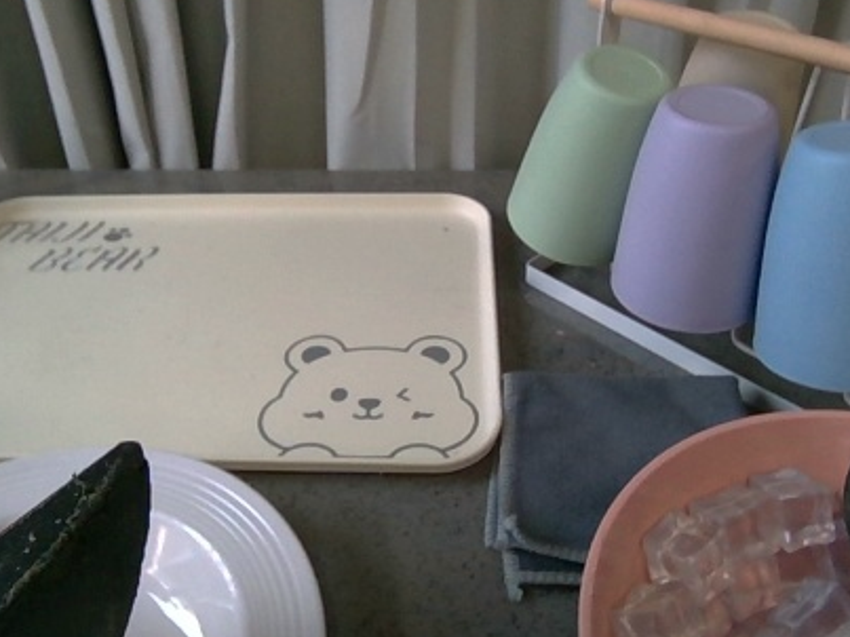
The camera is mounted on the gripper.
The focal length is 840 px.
Tell me how far the end effector's fingertips are from the folded grey cloth near [600, 444].
a: 157 millimetres
b: 317 millimetres
Answer: b
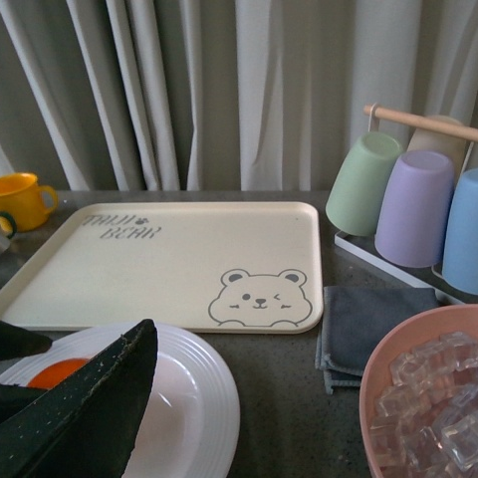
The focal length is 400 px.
Tell me how far the end effector's fingertips are from the plate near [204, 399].
a: 541 millimetres
b: 257 millimetres
c: 1138 millimetres
d: 122 millimetres
Answer: b
